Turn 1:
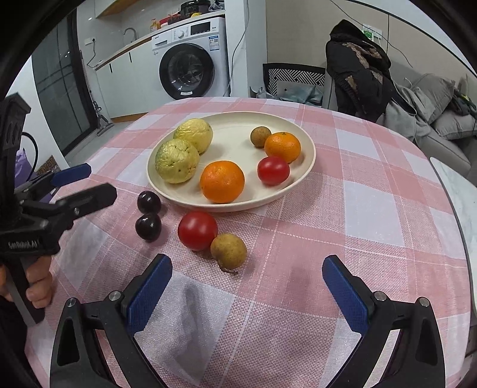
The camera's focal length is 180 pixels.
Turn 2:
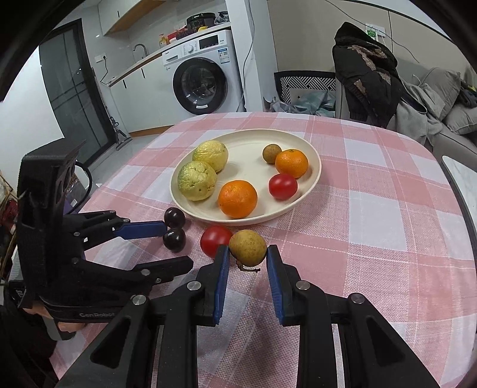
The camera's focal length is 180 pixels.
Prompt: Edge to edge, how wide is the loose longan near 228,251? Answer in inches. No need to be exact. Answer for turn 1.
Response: 1 inch.

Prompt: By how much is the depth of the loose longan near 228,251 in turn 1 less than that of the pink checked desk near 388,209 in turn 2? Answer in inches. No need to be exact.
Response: 2 inches.

